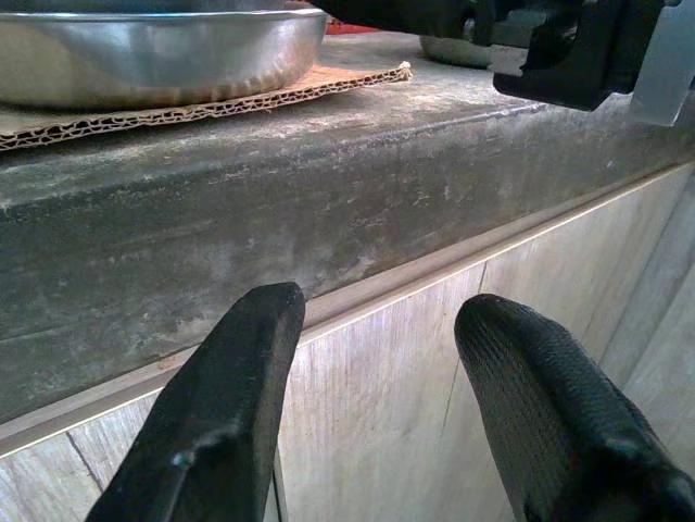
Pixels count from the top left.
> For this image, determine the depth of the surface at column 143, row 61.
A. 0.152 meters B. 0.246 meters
A
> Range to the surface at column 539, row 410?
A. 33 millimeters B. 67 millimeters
B
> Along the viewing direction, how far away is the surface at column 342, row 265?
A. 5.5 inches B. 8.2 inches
B
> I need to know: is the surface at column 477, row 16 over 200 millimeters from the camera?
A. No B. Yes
A
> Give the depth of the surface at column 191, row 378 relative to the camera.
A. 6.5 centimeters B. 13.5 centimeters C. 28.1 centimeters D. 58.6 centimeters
A
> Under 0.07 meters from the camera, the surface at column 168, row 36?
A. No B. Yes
A
